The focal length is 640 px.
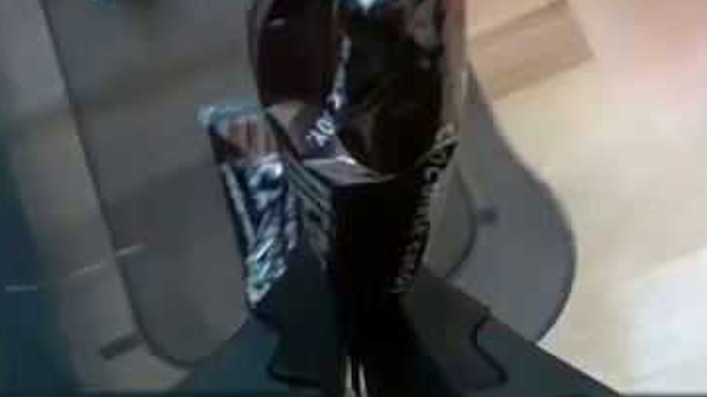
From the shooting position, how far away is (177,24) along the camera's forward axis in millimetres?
218

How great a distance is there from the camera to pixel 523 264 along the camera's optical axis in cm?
20.5

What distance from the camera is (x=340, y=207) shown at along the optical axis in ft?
0.219

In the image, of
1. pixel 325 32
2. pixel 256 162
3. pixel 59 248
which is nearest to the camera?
pixel 325 32

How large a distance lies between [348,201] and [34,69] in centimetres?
20.2

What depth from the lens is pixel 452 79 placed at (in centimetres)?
6.1

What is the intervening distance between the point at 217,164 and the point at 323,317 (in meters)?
0.144

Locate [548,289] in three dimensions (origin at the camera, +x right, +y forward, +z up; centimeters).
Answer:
(5.9, 20.4, -2.8)

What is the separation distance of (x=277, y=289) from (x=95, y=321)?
0.160m

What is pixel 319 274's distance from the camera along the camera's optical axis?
8.7 centimetres

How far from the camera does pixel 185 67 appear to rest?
217mm

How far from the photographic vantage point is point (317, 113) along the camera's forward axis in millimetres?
61

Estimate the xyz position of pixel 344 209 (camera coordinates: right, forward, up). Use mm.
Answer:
(-1, 67, -1)

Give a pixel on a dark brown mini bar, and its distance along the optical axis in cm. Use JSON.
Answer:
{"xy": [360, 85], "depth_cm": 5.9}

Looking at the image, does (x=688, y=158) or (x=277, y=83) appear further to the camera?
(x=688, y=158)

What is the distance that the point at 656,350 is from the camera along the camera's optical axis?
0.657ft

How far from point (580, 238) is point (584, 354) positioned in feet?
0.114

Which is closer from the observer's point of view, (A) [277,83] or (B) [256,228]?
(A) [277,83]
